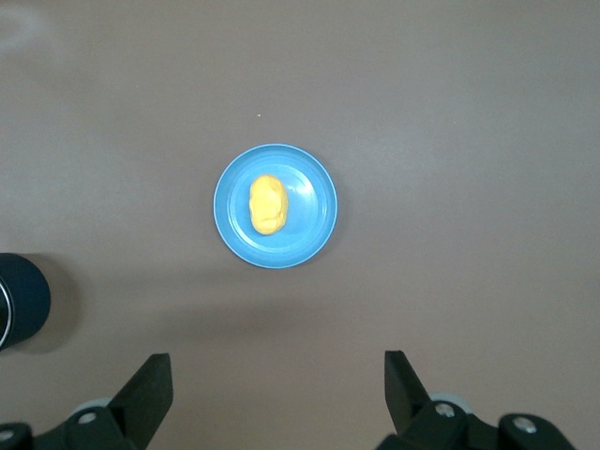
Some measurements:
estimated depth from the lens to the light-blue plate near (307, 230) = 591 mm.
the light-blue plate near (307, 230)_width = 198 mm.
